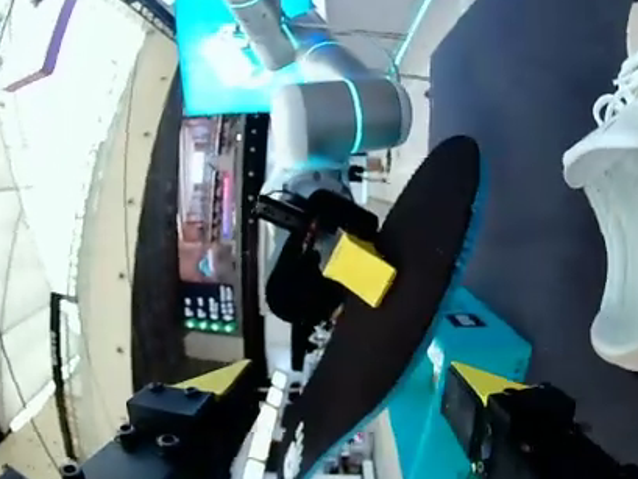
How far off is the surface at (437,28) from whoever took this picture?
3.05 metres.
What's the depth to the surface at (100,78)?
3.96 metres.
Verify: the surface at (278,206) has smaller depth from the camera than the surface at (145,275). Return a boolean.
True
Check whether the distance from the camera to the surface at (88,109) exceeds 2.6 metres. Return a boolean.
True
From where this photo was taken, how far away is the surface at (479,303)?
0.55 metres.
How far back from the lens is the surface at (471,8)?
0.55 metres.
